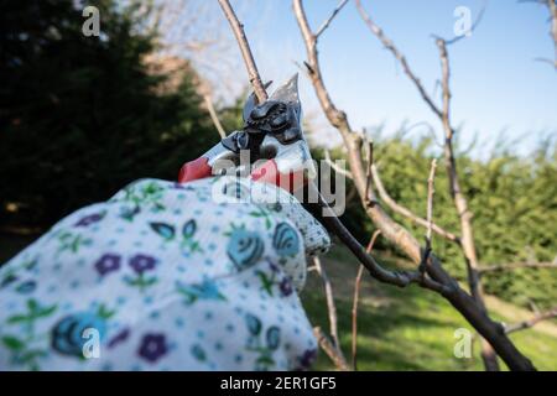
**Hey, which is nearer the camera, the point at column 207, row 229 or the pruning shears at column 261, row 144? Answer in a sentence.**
The point at column 207, row 229 sits closer.

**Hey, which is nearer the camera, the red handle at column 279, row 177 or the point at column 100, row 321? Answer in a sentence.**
The point at column 100, row 321 sits closer.

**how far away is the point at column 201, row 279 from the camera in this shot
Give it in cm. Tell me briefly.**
Roughly 40.6 cm.

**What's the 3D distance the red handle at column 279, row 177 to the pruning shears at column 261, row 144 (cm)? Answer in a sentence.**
I get 6.1 cm.

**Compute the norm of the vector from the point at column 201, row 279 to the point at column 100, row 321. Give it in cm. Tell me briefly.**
Estimated: 6.1 cm.

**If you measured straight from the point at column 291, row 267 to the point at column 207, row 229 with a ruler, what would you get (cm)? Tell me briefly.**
About 6.1 cm, straight-line.

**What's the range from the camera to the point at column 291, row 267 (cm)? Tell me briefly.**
Looks like 44.6 cm.

